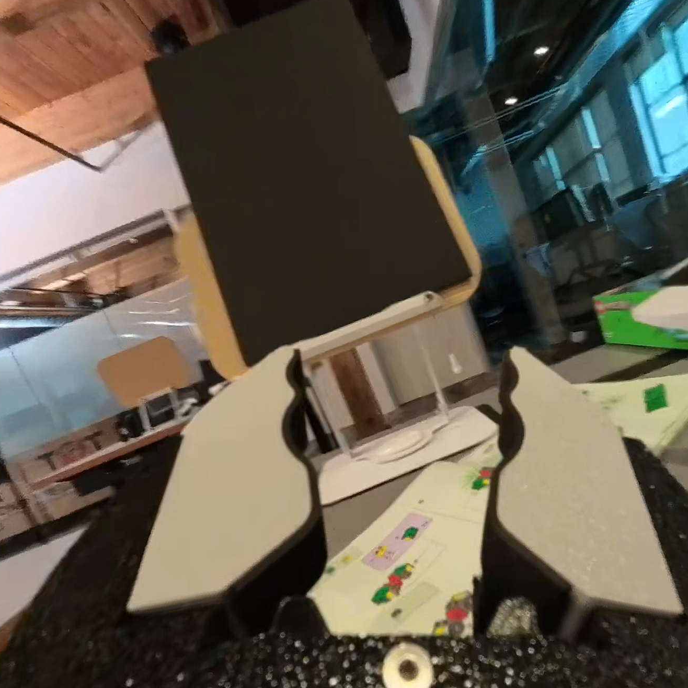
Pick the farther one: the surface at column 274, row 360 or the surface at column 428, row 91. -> surface at column 428, row 91
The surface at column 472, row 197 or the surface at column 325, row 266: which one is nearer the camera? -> surface at column 325, row 266
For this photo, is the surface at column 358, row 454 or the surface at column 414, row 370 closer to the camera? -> surface at column 358, row 454
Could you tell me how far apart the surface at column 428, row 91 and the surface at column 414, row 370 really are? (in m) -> 2.38
